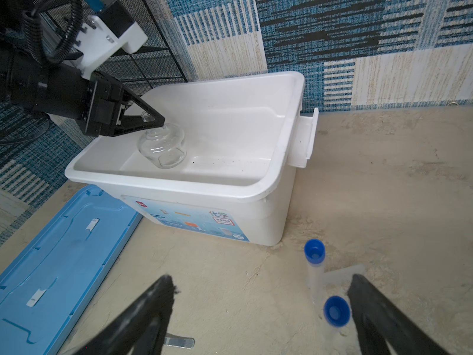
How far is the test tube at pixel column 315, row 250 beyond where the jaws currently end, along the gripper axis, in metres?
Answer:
around 0.050 m
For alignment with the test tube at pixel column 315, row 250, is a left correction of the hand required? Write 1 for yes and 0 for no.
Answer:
0
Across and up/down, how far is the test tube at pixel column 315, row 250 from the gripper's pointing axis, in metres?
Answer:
0.042 m right; 0.030 m down
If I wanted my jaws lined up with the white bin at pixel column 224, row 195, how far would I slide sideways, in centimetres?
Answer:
3.4 cm left
